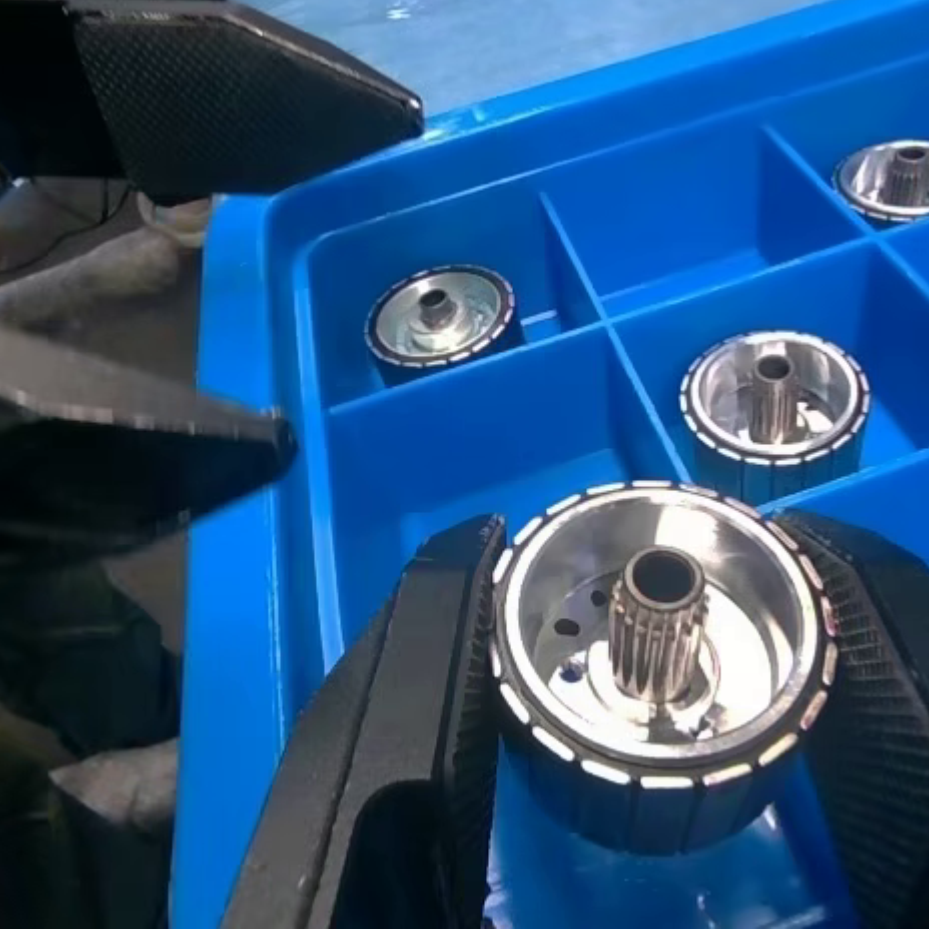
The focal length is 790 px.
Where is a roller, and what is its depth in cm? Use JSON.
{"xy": [663, 661], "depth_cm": 8.0}
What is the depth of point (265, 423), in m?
0.074
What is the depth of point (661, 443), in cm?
13.8
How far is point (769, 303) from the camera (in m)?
0.156
